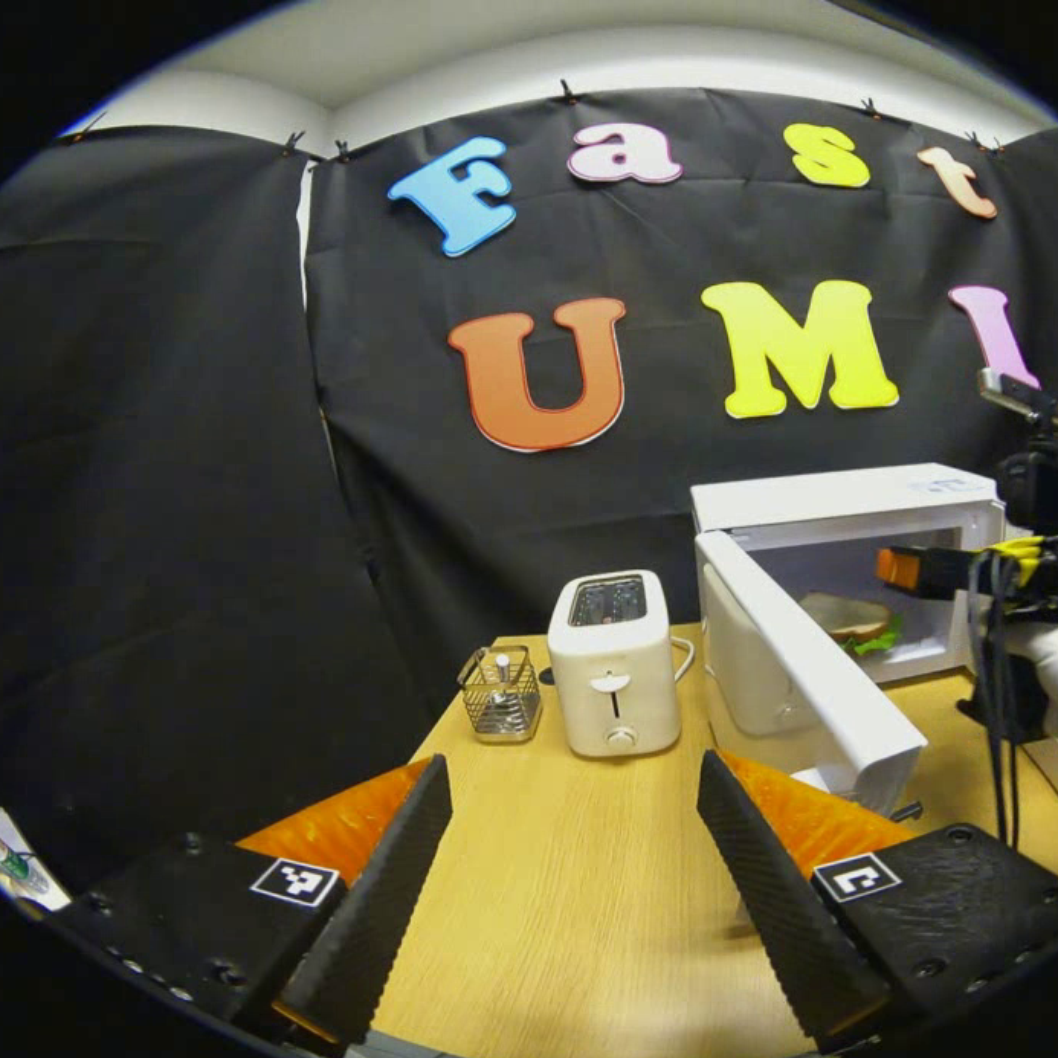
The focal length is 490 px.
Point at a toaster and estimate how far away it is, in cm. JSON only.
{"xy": [616, 663], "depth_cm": 44.1}
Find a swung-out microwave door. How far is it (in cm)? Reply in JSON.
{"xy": [811, 689], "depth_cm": 18.9}
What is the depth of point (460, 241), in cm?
72.9
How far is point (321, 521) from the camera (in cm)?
77.6
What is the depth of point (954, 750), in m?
0.36
